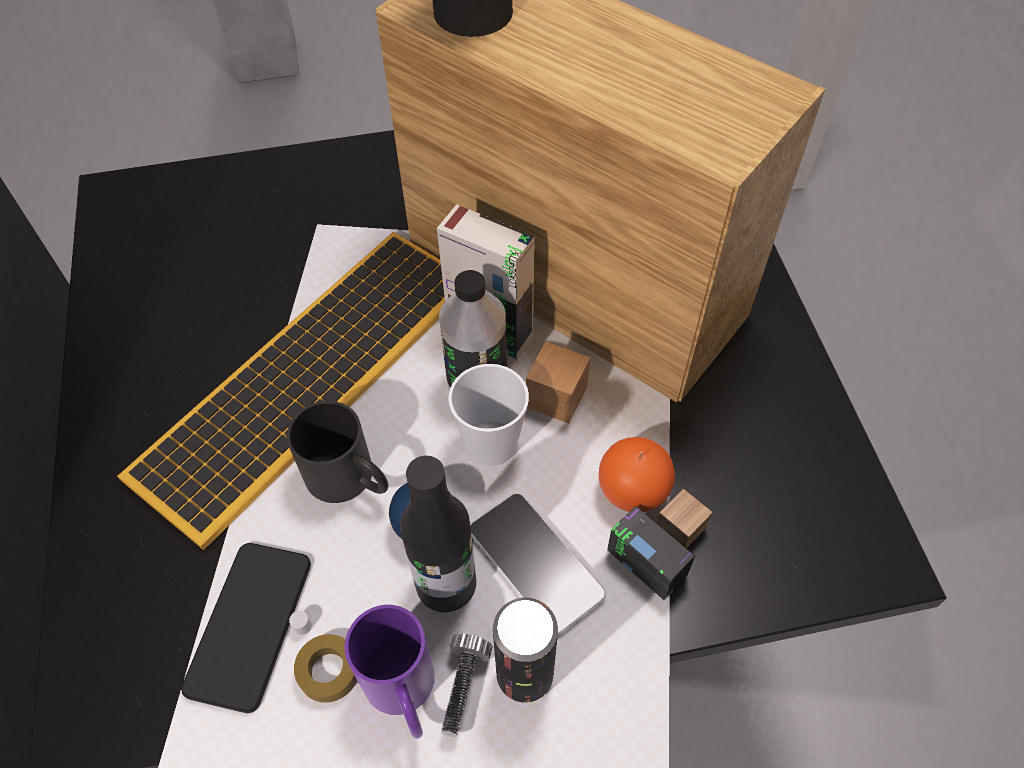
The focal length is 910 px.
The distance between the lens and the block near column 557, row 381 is 0.96 m.
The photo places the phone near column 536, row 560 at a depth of 0.90 m.
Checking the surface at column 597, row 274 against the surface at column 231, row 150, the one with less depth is the surface at column 597, row 274.
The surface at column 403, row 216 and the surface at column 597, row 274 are 0.34 m apart.
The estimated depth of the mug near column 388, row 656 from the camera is 0.85 m.
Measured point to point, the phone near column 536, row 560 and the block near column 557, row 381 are 0.19 m apart.
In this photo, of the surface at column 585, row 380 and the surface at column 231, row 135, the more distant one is the surface at column 231, row 135.
